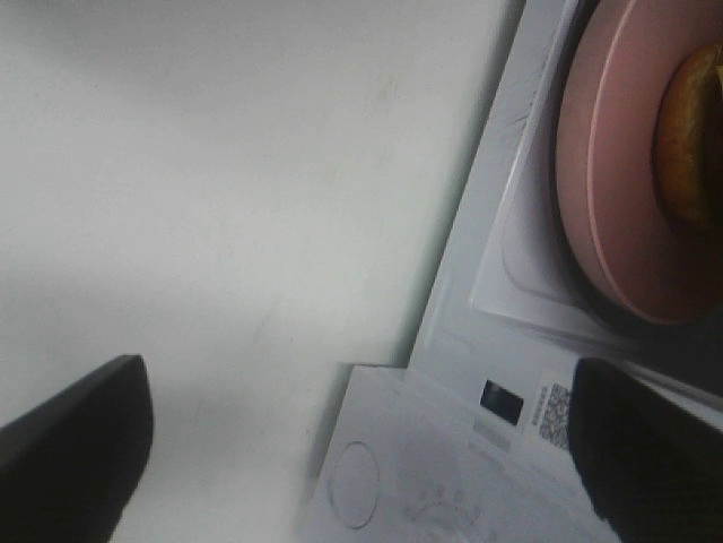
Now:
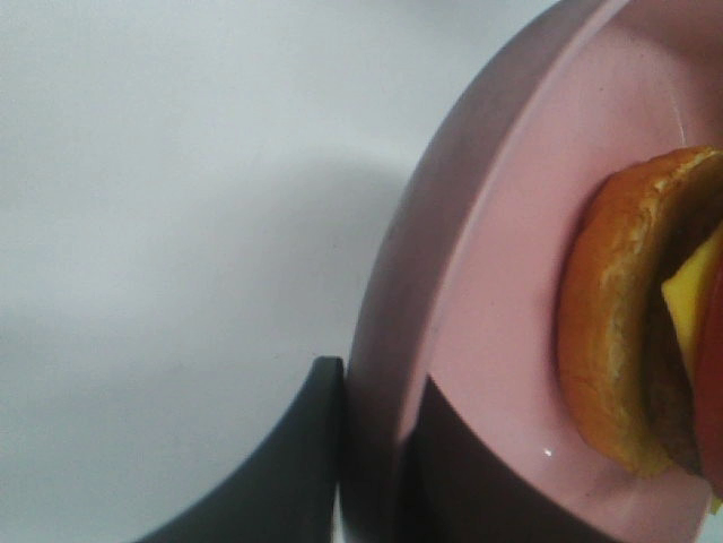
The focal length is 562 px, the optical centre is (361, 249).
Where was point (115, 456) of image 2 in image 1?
out of view
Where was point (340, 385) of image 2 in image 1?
on the gripper
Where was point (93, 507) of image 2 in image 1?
out of view
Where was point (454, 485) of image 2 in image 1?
on the gripper
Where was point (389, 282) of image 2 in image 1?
moved
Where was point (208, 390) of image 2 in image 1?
out of view
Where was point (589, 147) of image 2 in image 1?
out of view
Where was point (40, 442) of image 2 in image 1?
out of view
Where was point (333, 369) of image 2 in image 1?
on the gripper
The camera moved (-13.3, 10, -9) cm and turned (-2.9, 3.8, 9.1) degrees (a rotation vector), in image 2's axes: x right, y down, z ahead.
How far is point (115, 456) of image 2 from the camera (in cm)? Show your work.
In image 1: out of view, so can't triangulate
Estimated depth ≈ 24.6 cm
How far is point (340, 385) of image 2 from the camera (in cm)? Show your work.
In image 1: it moves with the camera, so can't triangulate
Estimated depth ≈ 10.1 cm
